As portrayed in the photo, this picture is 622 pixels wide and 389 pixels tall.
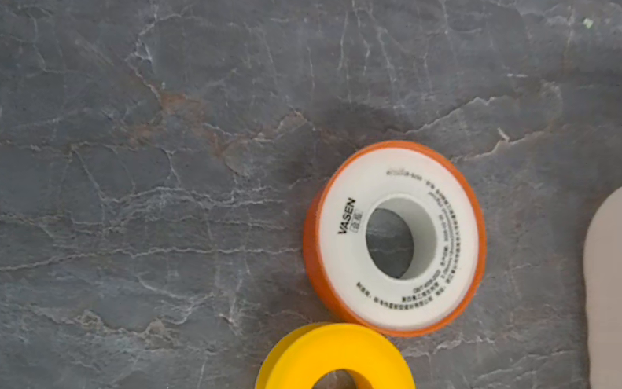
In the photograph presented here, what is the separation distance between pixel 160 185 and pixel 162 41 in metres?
0.054

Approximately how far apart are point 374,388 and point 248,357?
1.98 inches

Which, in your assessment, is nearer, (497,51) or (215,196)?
(215,196)

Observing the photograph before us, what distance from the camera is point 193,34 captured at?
0.221 m

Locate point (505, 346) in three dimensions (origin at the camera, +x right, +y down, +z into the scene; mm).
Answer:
(88, 65, 230)

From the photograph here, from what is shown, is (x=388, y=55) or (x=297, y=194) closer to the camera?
(x=297, y=194)

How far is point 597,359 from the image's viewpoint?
0.226m

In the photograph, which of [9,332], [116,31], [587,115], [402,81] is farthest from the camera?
[587,115]

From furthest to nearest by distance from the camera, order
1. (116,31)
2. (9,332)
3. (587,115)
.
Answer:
(587,115), (116,31), (9,332)

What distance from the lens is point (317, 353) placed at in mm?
184

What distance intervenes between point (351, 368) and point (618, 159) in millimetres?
181

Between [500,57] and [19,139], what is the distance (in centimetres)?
21.0

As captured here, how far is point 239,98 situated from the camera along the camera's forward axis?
221 mm

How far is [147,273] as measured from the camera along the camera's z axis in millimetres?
199

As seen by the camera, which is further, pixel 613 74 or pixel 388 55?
pixel 613 74

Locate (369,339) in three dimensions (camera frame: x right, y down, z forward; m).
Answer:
(0.022, 0.050, 0.188)

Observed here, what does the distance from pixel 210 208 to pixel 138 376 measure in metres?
0.064

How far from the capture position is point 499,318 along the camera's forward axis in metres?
0.232

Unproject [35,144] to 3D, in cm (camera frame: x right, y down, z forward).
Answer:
(-9.9, -1.6, 19.8)

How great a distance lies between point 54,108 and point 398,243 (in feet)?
0.468

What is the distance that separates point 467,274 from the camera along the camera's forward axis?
206mm

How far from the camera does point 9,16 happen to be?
0.205 metres

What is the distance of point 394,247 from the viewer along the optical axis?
8.86 inches
